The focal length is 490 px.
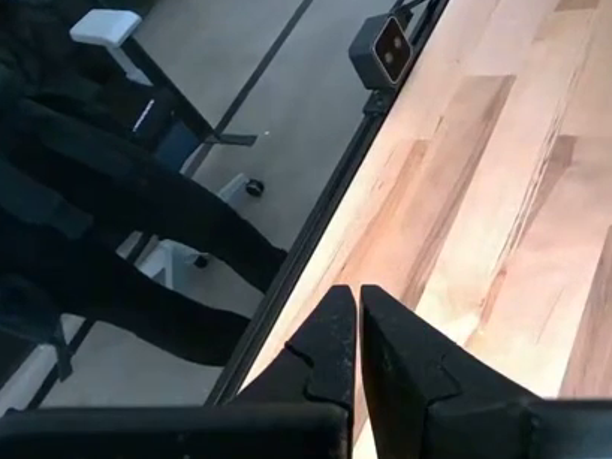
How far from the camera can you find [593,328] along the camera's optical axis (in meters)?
0.247

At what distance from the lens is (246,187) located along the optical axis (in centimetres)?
179.3

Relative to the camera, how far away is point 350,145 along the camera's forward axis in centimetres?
41.2

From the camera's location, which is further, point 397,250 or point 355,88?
point 355,88

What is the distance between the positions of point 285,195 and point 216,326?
0.600 m

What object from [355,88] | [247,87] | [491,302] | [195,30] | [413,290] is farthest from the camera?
[195,30]

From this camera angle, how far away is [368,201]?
1.210 ft

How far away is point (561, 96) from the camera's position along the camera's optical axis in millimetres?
334

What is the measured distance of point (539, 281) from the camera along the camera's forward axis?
27.3cm

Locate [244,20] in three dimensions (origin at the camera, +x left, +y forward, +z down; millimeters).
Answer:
(336, 2655, -1149)

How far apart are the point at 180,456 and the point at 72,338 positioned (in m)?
2.080

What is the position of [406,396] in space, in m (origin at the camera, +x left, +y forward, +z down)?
(-0.014, 0.070, 0.024)

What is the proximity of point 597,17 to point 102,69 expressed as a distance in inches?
51.71

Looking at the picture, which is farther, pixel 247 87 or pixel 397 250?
pixel 247 87

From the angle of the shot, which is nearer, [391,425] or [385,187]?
[391,425]

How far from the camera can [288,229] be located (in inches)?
62.98

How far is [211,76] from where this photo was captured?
2.473m

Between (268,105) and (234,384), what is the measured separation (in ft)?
6.035

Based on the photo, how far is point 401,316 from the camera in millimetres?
87

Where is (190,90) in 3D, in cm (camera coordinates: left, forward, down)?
(59.2, 250.1, -71.6)

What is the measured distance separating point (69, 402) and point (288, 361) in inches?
74.93

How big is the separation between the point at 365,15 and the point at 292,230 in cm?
109.5

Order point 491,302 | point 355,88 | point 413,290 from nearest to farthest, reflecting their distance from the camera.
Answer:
1. point 491,302
2. point 413,290
3. point 355,88
